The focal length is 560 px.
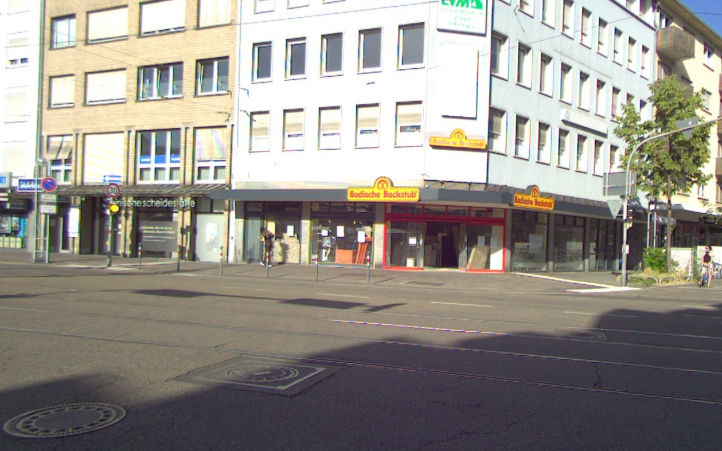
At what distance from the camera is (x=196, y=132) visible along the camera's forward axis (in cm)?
2762

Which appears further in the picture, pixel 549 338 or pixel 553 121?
pixel 553 121

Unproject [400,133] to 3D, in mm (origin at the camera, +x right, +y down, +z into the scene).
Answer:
(1648, -3631, 23132)

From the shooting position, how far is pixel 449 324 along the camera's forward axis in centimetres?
890

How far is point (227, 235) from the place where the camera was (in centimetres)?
2646

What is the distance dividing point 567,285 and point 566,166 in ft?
35.0

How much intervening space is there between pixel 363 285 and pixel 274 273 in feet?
15.6

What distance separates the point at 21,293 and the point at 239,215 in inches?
608

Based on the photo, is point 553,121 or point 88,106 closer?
point 553,121

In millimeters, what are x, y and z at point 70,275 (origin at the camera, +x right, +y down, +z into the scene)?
(-7498, 1244, 14965)

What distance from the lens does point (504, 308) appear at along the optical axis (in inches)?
431

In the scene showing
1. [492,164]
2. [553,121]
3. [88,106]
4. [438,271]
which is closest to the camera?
[438,271]

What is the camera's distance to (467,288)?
1579cm

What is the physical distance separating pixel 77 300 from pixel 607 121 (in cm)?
2838

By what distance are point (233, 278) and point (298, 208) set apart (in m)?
9.11

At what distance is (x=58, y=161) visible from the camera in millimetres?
31805

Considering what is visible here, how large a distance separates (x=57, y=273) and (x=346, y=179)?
1173cm

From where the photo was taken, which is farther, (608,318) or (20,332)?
(608,318)

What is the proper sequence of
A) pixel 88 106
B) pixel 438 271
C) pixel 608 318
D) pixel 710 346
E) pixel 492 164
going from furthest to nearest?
pixel 88 106 → pixel 492 164 → pixel 438 271 → pixel 608 318 → pixel 710 346

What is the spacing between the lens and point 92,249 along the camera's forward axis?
94.7 feet

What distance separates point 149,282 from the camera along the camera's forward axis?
1367 cm

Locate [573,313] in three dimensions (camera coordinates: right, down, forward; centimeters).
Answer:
(403, 161, 1052)

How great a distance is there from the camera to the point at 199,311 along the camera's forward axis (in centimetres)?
925
